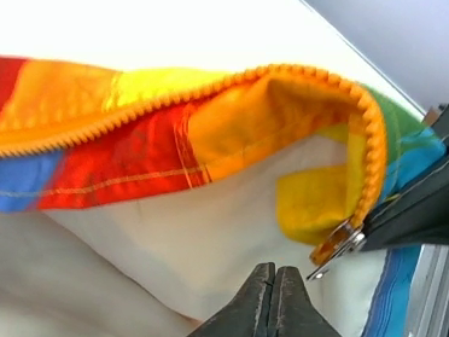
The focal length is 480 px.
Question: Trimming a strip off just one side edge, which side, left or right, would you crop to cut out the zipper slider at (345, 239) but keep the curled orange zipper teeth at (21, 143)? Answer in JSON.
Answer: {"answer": "right"}

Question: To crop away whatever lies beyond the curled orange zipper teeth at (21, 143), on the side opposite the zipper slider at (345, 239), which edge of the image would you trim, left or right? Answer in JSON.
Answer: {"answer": "left"}

